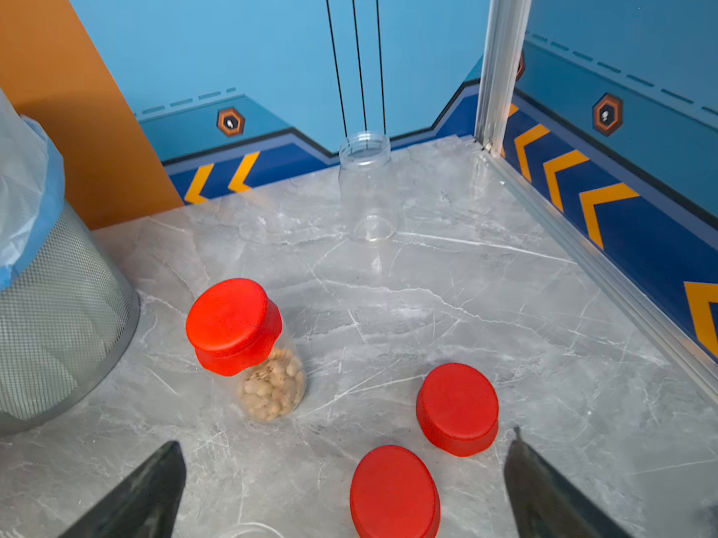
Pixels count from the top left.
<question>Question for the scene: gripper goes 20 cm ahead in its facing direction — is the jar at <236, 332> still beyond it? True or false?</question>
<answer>False</answer>
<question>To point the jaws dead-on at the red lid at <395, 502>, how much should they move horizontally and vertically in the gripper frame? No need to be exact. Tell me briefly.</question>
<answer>Correction is 4 cm to the right and 17 cm down.</answer>
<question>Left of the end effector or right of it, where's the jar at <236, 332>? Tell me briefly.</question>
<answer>Left!</answer>
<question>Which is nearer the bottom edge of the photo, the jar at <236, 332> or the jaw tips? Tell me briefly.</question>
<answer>The jaw tips are closer to the bottom edge than the jar at <236, 332>.</answer>
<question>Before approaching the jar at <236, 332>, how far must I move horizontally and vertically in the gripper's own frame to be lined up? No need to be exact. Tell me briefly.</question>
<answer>Shift 8 cm to the left and 6 cm down.</answer>
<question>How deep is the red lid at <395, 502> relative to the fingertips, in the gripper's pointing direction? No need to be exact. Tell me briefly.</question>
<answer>Around 9 cm to go.</answer>
